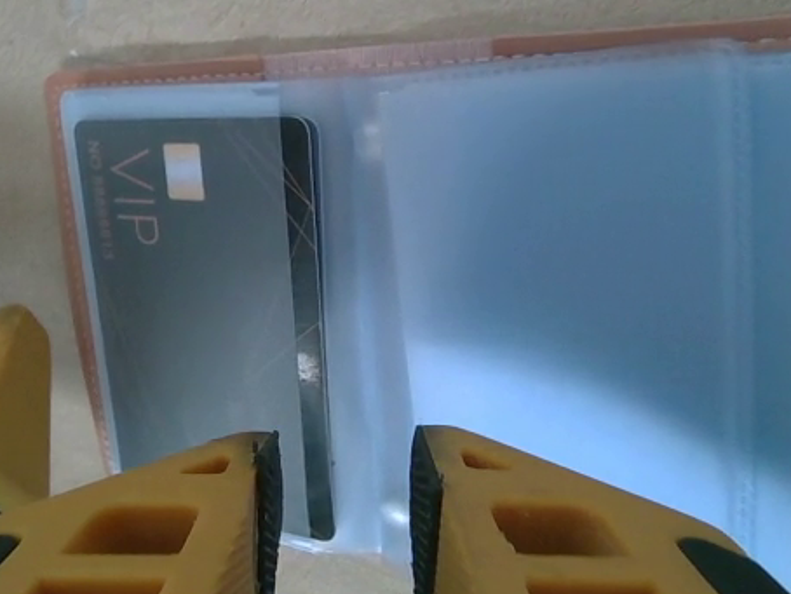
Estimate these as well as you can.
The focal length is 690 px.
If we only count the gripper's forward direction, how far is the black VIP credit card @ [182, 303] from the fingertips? 4.8cm
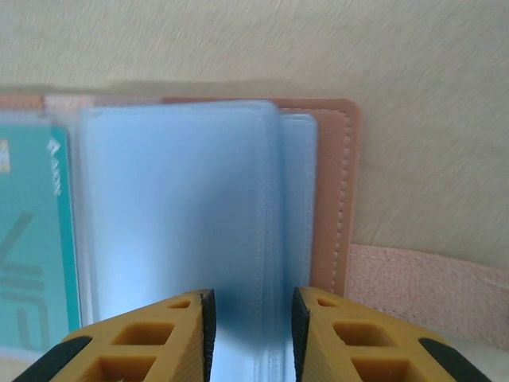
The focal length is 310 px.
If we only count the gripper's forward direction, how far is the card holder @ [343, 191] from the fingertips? 1.3cm
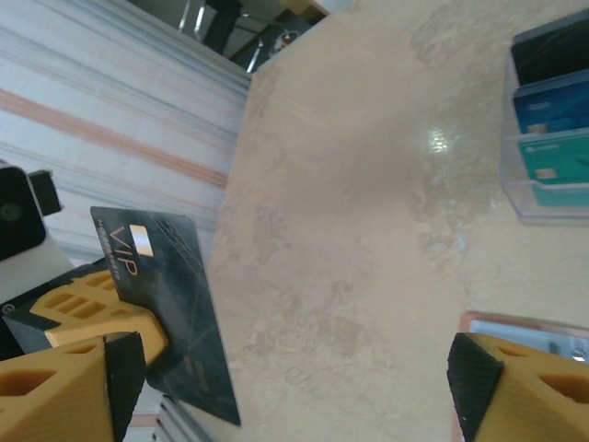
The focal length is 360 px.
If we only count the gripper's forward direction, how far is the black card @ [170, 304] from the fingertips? 3.3cm
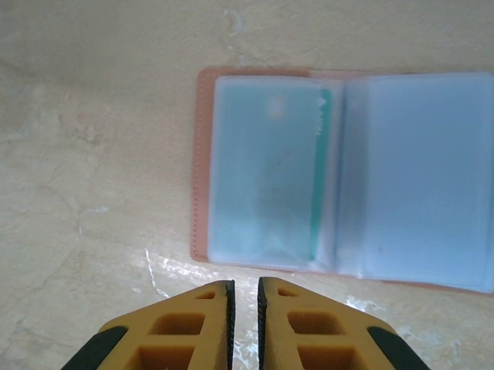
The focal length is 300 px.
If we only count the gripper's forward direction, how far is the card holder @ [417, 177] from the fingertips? 6.0cm
